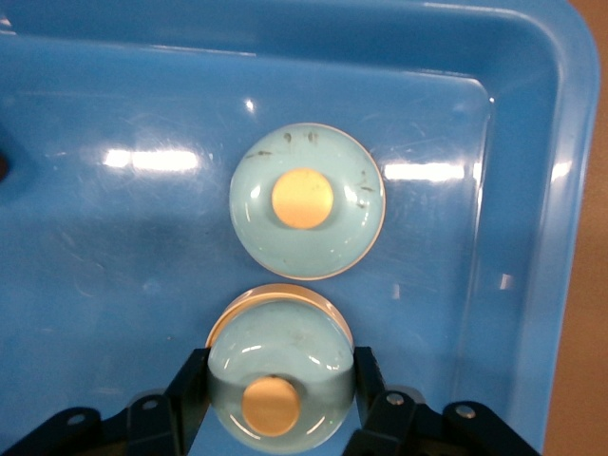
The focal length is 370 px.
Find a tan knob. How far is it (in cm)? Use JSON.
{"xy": [271, 401], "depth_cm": 12.1}
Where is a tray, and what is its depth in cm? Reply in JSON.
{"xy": [467, 97], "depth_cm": 15.6}
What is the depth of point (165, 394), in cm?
11.8
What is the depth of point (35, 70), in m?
0.166
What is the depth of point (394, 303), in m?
0.163
